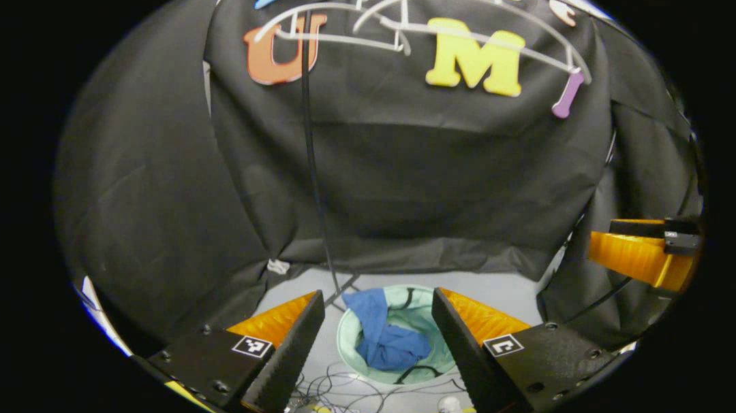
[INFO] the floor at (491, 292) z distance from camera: 86.1 cm
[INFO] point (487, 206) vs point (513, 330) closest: point (513, 330)
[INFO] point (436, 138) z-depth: 62.3 cm
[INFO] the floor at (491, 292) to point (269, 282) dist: 117.1 cm
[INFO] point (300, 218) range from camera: 97.3 cm
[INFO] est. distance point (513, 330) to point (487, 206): 80.4 cm
